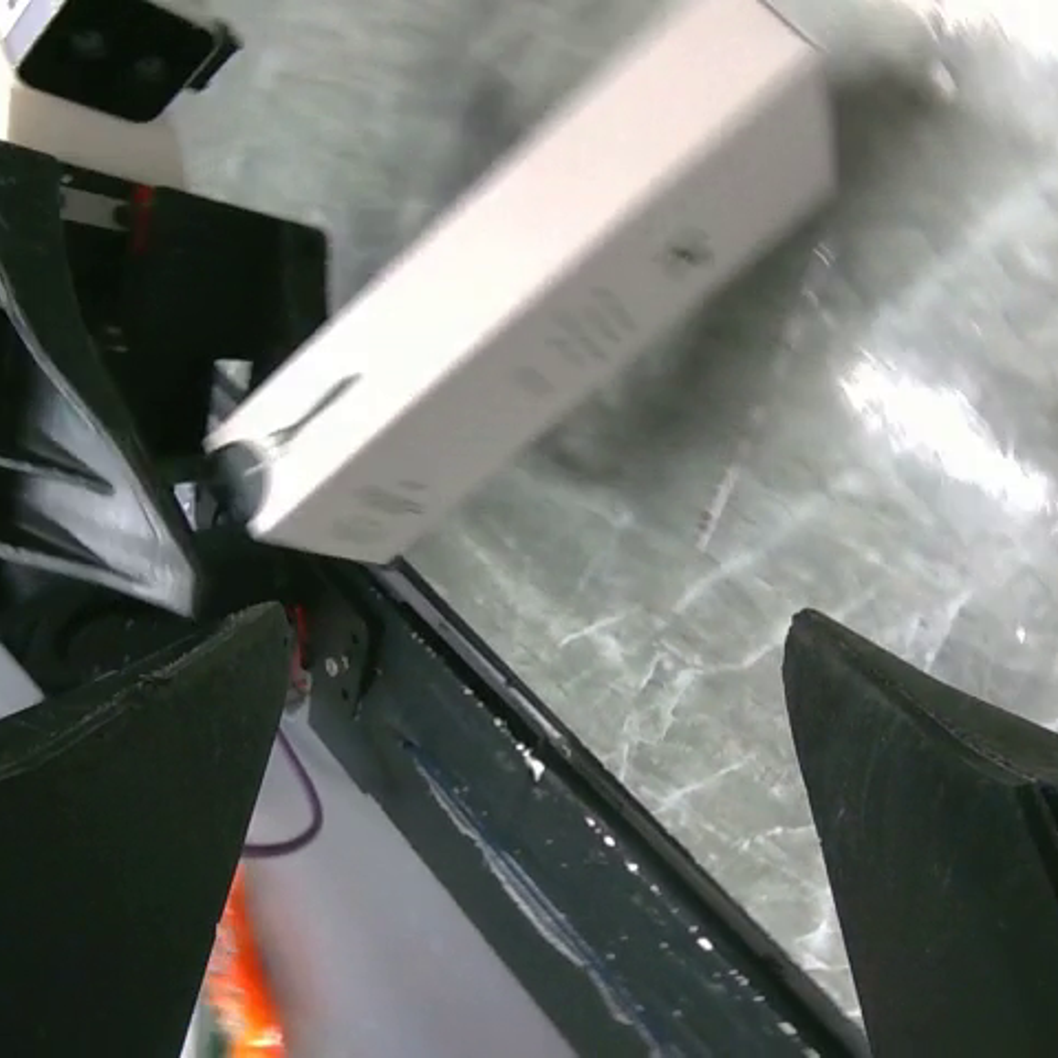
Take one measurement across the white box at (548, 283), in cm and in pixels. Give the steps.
Actual size ≈ 16.4 cm
Opposite edges: (267, 539), (811, 46)
Size in the image = √((811 − 267)² + (539 − 46)²) = 734 px
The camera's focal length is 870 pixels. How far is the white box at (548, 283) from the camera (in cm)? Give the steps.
Distance = focal length × actual size ÷ size in the image = 870 × 16.4 ÷ 734 = 19.4 cm
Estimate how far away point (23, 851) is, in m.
0.079
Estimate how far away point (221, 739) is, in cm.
12.2
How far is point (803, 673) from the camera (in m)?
0.140
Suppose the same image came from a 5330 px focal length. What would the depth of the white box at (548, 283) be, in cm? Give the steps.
Distance = focal length × actual size ÷ size in the image = 5330 × 16.4 ÷ 734 = 119.1 cm
